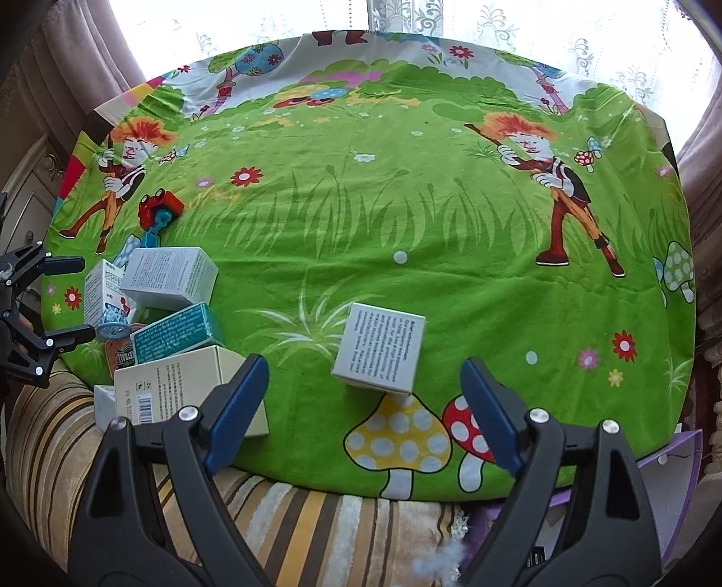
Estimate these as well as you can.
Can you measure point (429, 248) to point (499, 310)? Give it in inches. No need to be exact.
3in
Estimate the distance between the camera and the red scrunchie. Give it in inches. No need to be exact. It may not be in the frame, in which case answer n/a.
n/a
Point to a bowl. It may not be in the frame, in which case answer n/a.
n/a
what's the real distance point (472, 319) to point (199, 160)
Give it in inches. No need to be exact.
14in
